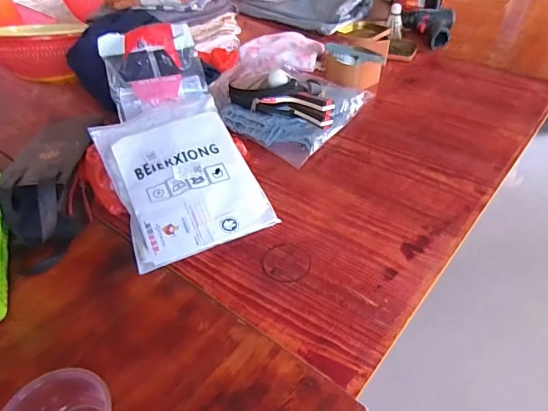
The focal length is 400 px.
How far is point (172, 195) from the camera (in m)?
0.673
